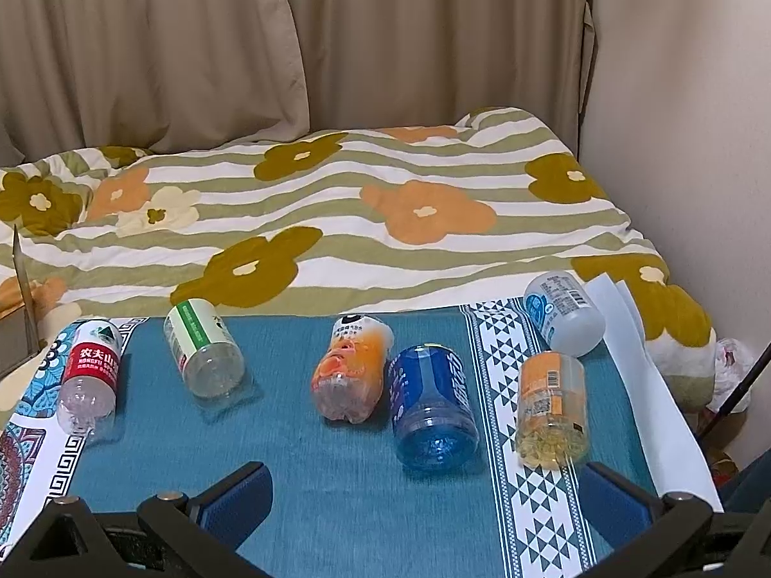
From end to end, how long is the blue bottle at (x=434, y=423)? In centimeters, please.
10.3 cm
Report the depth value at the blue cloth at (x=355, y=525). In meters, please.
0.348 m
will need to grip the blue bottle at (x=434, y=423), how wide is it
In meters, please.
0.059 m
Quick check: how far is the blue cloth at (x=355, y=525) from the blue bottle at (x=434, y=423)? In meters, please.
0.100 m
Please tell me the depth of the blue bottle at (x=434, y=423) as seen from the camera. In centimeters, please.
34.3 cm
